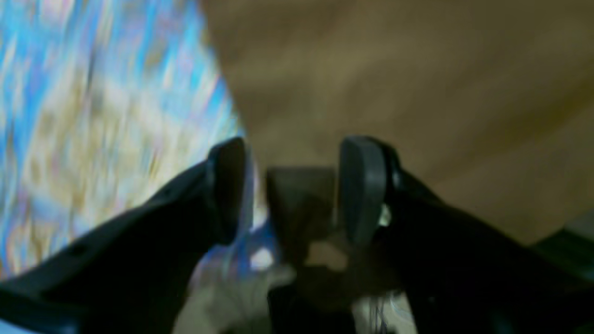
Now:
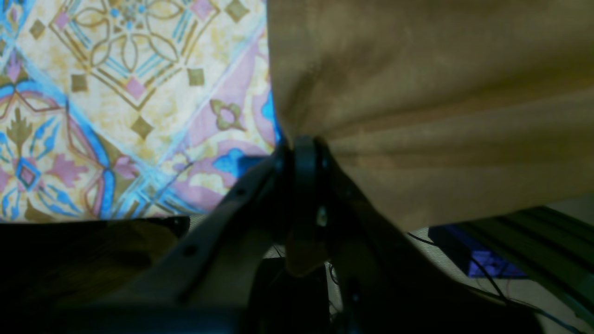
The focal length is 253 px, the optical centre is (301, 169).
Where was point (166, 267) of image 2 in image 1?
on the gripper
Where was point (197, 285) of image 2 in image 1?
on the gripper
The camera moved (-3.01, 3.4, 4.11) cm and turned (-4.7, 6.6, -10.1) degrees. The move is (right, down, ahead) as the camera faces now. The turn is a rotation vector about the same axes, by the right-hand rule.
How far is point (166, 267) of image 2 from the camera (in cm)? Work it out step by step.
Match in image 1: it moves with the camera, so can't triangulate
Depth by eye ≈ 5.8 cm
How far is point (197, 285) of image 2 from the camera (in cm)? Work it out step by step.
Match in image 1: it moves with the camera, so can't triangulate
Depth by eye ≈ 5.4 cm
